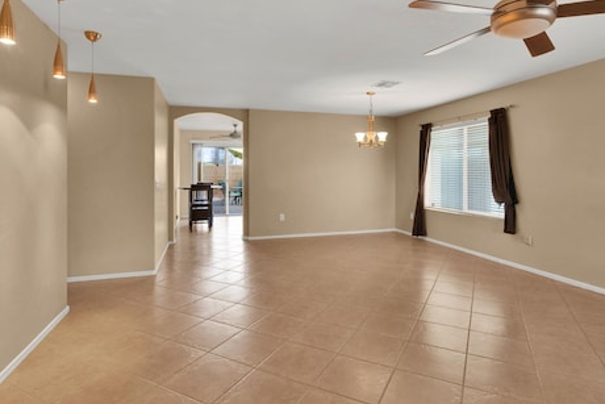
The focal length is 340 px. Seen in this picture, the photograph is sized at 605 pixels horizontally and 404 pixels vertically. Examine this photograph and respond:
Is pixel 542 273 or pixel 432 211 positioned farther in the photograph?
pixel 432 211

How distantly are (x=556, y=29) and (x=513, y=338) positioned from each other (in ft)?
8.78

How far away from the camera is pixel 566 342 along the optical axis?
8.97 ft

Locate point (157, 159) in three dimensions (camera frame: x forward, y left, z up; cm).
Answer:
(479, 200, 60)

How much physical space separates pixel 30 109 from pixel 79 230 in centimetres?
211

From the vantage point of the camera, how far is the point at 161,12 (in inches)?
103

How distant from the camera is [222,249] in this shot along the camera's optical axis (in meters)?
6.17

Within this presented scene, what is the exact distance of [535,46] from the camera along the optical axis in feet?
7.26

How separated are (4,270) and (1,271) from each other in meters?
0.03

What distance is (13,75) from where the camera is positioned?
2.35 m

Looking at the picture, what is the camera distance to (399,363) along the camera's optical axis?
8.16 feet

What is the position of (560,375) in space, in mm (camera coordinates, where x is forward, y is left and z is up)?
(2300, -1733, -1154)

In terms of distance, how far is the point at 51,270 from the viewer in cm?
306

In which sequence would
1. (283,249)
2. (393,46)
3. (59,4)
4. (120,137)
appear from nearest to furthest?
(59,4) → (393,46) → (120,137) → (283,249)

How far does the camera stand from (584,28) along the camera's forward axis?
2.79 meters

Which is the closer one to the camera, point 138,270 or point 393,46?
point 393,46

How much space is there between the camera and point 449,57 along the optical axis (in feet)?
11.6

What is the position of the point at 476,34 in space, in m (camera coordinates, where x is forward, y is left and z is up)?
(2.11, -1.13, 1.09)

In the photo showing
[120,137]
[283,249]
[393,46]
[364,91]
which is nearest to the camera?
[393,46]

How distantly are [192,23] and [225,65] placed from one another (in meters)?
1.16

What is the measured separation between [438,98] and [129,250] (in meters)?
5.17

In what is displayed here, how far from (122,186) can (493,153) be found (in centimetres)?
515

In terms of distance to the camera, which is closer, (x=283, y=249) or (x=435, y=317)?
(x=435, y=317)
